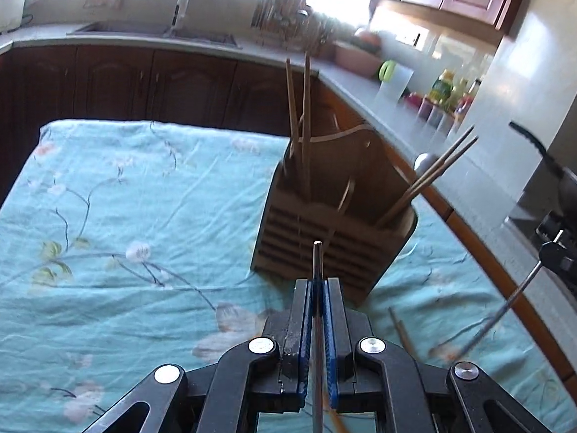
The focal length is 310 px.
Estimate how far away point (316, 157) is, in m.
0.33
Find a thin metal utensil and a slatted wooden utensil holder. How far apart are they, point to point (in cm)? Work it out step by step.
Thin metal utensil: pixel (318, 244), depth ~ 13.9 cm
Slatted wooden utensil holder: pixel (343, 220), depth ~ 29.4 cm
Gap across the image ~ 2.7 cm
Depth gap = 29.4 - 13.9 = 15.5 cm
Straight-line distance = sqrt(gap across the image**2 + depth gap**2) = sqrt(2.7**2 + 15.5**2) = 15.7 cm
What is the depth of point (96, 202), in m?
0.33
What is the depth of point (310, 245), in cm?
31.8
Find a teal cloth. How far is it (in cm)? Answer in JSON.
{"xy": [115, 256], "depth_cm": 28.6}
